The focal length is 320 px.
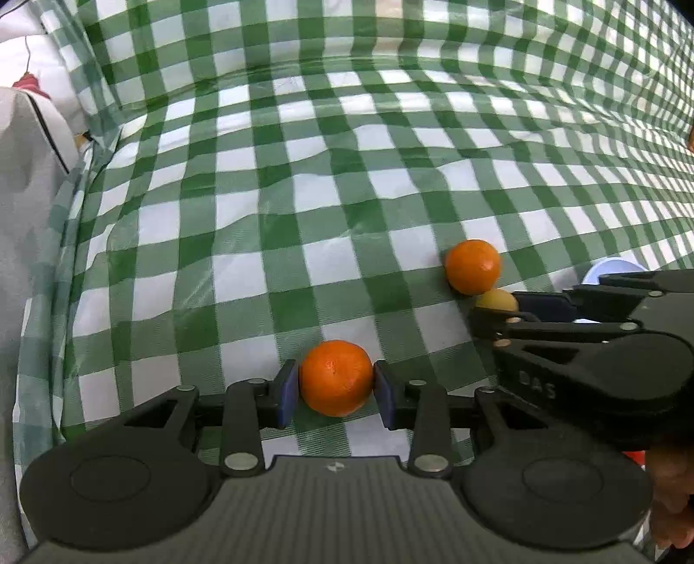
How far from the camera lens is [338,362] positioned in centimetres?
14.2

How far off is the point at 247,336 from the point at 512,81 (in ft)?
1.57

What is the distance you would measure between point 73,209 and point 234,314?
192 mm

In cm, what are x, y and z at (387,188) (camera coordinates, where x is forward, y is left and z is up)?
(24.1, -3.8, 7.8)

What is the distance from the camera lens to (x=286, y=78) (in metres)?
0.31

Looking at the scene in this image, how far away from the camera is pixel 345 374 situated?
0.14m

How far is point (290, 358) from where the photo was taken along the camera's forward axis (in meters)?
0.18

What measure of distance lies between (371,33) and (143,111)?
280 mm

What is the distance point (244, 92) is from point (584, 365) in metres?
0.37

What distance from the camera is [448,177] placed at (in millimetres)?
249

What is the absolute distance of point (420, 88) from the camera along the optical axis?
306 mm

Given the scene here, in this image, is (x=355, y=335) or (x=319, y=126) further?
(x=319, y=126)

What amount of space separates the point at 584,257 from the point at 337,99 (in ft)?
0.93

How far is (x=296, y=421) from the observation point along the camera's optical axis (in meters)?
0.17

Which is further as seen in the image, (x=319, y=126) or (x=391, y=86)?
(x=391, y=86)

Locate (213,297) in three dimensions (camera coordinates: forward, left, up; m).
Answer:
(0.192, 0.078, -0.005)

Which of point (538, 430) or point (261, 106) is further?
point (261, 106)

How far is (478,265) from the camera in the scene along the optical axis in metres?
0.19

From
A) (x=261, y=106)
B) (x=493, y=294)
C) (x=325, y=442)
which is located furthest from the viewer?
(x=261, y=106)

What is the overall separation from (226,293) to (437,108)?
281 mm

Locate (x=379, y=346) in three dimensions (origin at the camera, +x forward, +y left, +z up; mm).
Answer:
(192, -25, -34)

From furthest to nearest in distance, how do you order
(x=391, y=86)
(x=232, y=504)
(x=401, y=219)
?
(x=391, y=86) → (x=401, y=219) → (x=232, y=504)

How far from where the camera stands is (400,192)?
240mm
